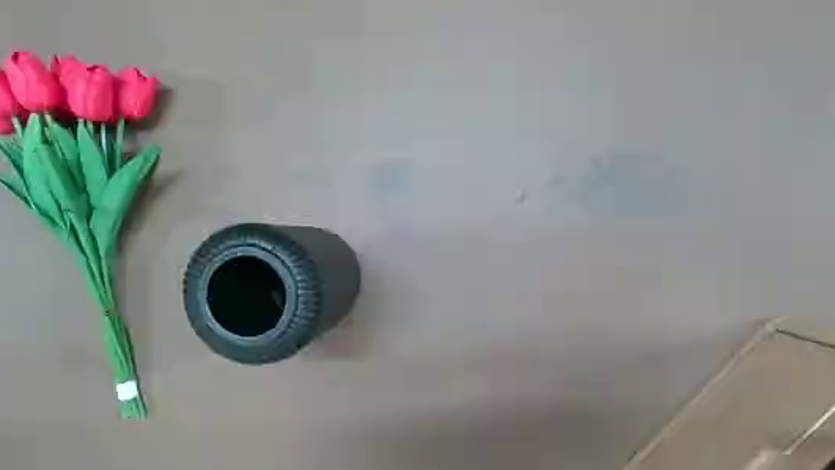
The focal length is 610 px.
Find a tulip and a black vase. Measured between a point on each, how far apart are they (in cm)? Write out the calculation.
Tulip: at (38, 88), depth ≈ 48.7 cm
Black vase: at (264, 285), depth ≈ 45.4 cm
Offset across the image ≈ 25.1 cm
Depth offset = 48.7 − 45.4 = 3.3 cm
Straight-line distance = √(offset across the image² + depth offset²) = √(25.1² + 3.3²) = 25.3 cm
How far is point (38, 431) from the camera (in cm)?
62.2
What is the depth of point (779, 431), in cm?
44.7
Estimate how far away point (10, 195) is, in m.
0.59
